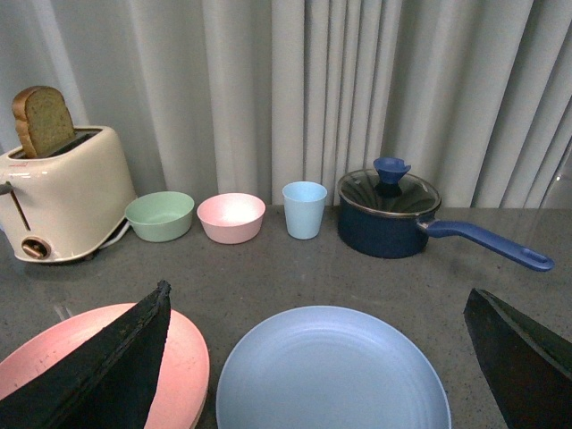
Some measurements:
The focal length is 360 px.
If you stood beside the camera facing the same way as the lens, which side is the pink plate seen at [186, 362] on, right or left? left
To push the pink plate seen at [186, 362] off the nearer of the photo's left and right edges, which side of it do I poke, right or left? right
